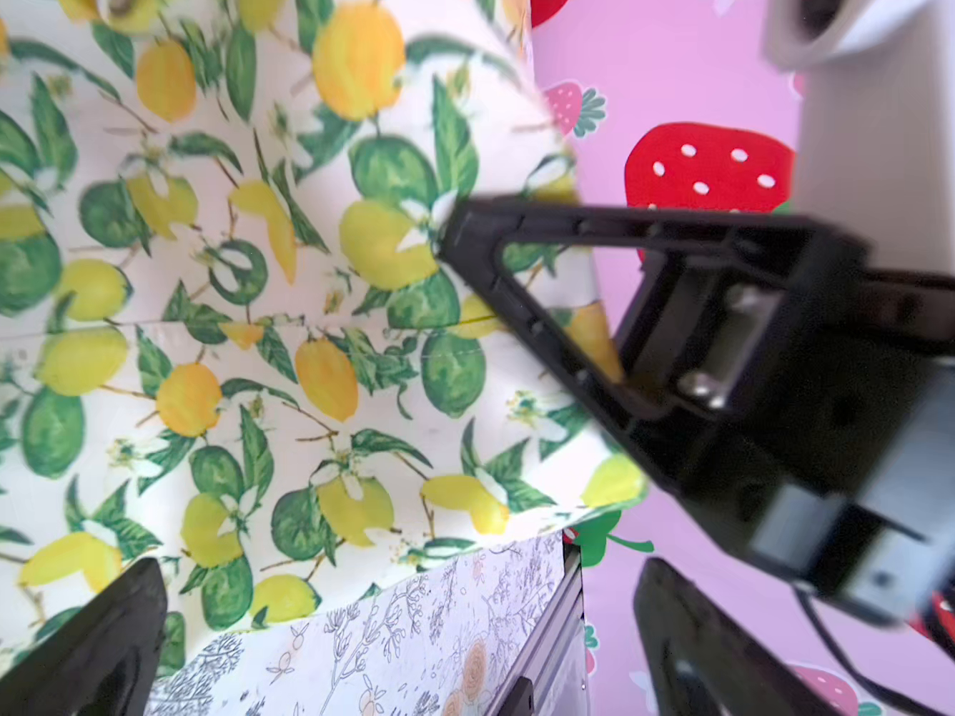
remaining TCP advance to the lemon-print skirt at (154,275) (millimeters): 89
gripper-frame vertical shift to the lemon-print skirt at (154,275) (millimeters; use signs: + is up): 21
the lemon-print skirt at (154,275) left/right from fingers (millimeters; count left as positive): 87
